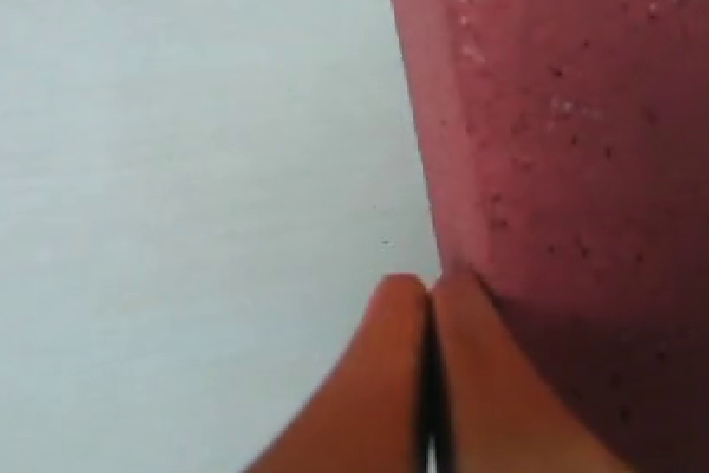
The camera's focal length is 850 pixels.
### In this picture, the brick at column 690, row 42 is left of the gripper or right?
Right.

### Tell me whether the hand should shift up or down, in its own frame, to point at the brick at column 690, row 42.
Up.

